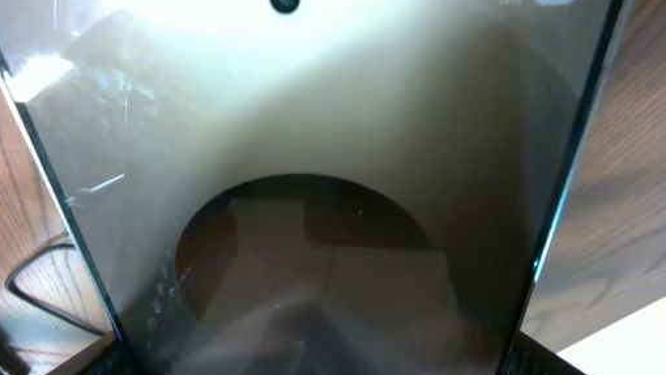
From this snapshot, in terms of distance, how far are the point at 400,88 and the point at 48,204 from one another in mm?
333

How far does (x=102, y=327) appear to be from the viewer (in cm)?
48.9

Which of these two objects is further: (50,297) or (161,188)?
(50,297)

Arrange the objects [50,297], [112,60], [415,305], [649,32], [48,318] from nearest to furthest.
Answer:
[112,60] < [415,305] < [649,32] < [50,297] < [48,318]

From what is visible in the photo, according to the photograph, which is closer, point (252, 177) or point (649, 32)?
point (252, 177)

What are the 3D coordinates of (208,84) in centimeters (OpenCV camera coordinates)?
(-1.8, -1.5, 6.1)

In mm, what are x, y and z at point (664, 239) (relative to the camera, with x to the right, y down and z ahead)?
(290, 46, 372)

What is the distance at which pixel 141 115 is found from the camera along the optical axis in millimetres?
64

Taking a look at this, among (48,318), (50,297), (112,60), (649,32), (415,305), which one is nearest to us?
(112,60)

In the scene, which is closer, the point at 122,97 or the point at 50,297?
the point at 122,97

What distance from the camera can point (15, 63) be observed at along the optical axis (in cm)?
6.0

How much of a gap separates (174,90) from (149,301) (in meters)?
0.042

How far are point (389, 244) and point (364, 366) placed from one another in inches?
1.18

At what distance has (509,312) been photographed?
0.080m

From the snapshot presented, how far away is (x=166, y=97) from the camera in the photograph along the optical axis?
0.205 feet

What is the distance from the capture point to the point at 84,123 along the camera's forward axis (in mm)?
65

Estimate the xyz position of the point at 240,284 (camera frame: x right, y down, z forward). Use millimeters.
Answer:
(-17, 18, 79)

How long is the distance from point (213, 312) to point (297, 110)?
4.4cm

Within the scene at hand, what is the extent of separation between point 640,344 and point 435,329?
0.545 m

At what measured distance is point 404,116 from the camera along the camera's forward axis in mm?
64

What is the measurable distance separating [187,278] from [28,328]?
0.551 metres

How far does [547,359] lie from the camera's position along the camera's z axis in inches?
3.12

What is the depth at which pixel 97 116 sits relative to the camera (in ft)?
0.211
